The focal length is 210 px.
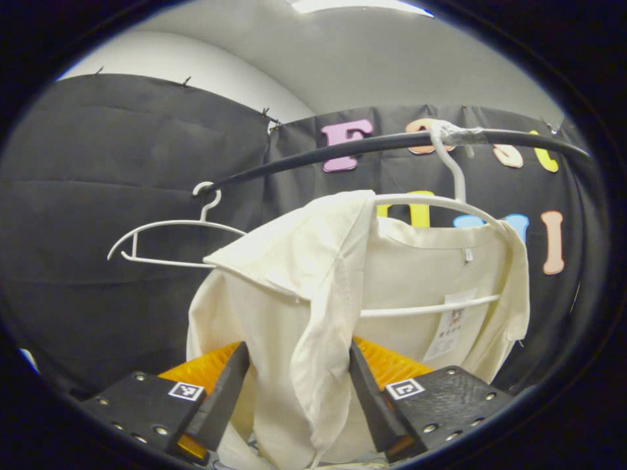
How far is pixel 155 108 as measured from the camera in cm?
65.7

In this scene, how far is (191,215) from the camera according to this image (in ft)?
2.79

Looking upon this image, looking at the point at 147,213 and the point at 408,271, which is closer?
the point at 408,271

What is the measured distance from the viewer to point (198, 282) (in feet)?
2.75

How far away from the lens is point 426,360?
0.567 ft

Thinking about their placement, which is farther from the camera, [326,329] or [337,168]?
[337,168]

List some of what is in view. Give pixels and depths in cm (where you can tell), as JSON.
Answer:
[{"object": "shirt", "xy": [334, 294], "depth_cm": 10.4}, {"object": "white hanger", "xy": [444, 202]}, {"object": "black rail", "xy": [372, 143], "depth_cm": 21.0}]

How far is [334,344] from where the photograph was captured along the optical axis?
3.88 inches

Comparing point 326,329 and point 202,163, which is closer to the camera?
point 326,329

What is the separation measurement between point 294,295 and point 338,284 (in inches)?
0.96

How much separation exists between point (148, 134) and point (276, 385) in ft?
3.78

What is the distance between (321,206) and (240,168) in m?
1.15

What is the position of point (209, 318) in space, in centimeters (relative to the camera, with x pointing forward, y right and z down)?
(11.5, -6.7, 6.3)

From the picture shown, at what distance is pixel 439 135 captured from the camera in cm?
14.8

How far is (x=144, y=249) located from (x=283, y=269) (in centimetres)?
84.8

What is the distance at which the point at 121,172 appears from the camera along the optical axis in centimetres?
55.5

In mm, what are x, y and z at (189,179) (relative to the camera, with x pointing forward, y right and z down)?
(853, -593, -311)

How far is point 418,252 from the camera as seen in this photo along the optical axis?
16.9 centimetres
